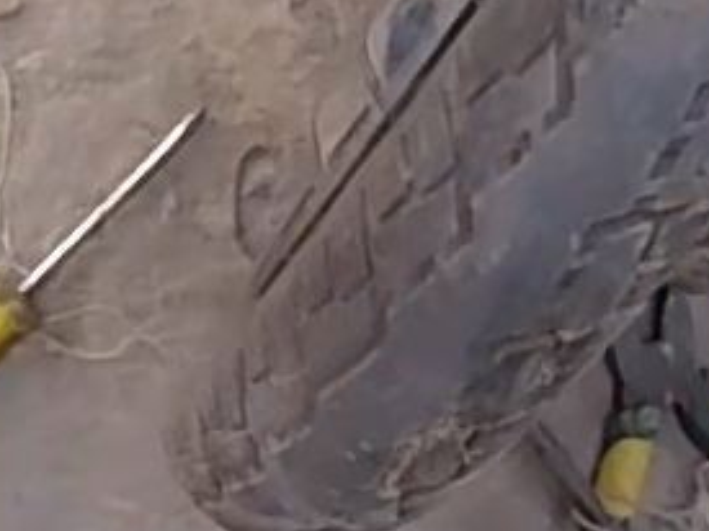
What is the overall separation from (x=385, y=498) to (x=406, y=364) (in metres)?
0.042

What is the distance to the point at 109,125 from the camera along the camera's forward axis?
55.9cm

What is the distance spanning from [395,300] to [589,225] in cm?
3.8

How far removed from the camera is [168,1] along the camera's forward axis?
55.9 centimetres

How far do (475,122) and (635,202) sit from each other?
0.029 meters

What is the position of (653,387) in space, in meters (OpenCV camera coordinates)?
(0.118, 0.048, 0.591)

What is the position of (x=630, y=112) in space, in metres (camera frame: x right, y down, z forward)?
(0.044, -0.024, 0.236)

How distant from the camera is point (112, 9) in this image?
558 millimetres

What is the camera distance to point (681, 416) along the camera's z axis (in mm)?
595

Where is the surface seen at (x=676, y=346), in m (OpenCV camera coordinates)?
(0.127, 0.032, 0.591)

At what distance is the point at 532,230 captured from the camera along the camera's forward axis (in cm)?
24.7

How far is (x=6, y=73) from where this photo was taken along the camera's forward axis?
1.820 ft

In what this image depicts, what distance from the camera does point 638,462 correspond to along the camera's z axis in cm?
58.8

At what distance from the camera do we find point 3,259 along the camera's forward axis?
553mm

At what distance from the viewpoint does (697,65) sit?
0.766 feet

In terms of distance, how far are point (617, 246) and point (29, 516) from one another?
36.3 centimetres
